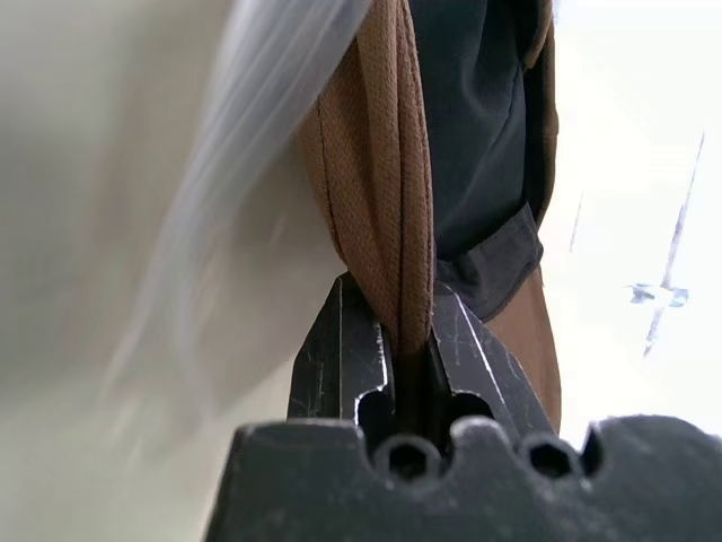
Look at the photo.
Is the point at (382, 198) less than 15 cm out from the lens? Answer yes or no.
Yes

For this image, determine the depth of the point at (243, 46). Answer in centimeters. Digits only.
11.5

distance from camera to the point at (227, 180) (centimeters)? Digits only.
13.1

